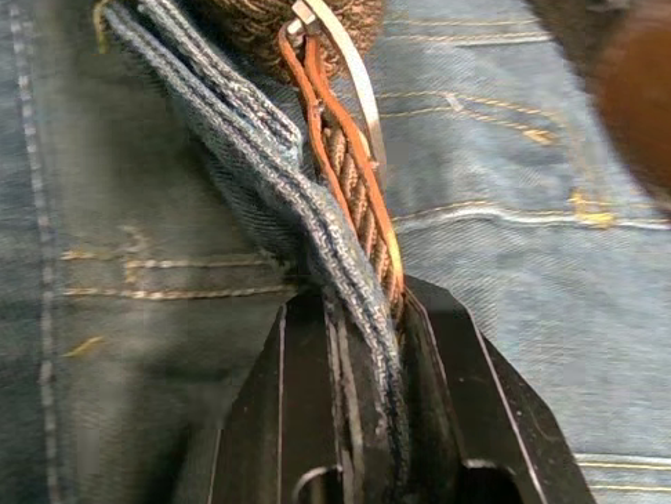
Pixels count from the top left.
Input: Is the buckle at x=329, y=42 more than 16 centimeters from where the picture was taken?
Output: Nope.
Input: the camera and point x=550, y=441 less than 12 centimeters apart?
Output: Yep.
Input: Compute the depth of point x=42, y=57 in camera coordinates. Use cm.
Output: Somewhere near 12.5 centimeters.
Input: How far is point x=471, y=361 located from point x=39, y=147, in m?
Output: About 0.099 meters, straight-line.
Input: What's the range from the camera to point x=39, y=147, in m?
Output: Maybe 0.114 meters.
